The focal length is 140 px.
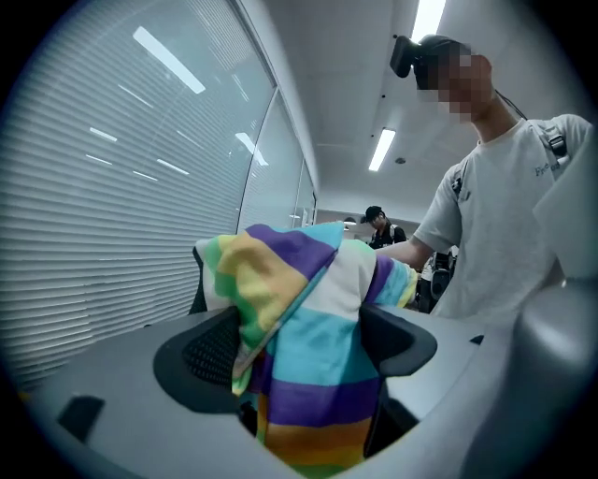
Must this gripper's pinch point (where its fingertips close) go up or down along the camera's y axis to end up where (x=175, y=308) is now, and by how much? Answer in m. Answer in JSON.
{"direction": "down", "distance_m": 0.235}

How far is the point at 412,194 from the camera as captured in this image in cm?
294.5

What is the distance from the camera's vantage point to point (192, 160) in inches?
17.38

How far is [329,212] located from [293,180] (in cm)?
242.7

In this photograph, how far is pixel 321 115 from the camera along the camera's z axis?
202.9 centimetres

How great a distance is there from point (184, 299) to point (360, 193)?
3.885 metres

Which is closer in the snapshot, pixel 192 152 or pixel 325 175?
pixel 192 152

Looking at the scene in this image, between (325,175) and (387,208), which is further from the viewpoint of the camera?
(325,175)

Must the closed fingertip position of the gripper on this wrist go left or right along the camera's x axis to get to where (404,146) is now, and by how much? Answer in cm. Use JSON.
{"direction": "right", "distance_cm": 201.1}

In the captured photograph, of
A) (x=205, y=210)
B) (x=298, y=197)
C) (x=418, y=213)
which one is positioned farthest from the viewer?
(x=418, y=213)

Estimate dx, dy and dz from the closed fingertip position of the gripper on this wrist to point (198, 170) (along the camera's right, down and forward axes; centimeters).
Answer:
(-42.8, -33.4, 37.1)

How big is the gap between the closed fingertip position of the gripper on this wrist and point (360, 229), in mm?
3763

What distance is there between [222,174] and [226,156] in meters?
0.097

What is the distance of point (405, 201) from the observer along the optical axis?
3039 millimetres

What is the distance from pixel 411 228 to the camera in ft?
10.280

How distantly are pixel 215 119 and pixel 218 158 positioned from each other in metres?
0.189

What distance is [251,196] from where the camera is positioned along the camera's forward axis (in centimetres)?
89.2

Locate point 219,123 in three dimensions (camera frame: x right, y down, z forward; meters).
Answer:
(-0.379, -0.538, 0.501)

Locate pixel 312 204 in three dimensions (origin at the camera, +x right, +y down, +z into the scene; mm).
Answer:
(293, -773, 3162)

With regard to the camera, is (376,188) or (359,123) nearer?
(359,123)

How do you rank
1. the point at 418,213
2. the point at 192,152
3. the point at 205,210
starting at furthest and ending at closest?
1. the point at 418,213
2. the point at 205,210
3. the point at 192,152

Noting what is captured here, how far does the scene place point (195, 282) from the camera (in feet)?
1.780

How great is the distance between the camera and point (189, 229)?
491 millimetres

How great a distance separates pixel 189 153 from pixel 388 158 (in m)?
3.567

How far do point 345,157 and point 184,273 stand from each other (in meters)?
3.722

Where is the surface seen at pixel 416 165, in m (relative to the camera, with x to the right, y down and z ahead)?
(2.614, -1.642, 2.422)

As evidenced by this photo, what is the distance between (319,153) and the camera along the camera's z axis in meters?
2.950
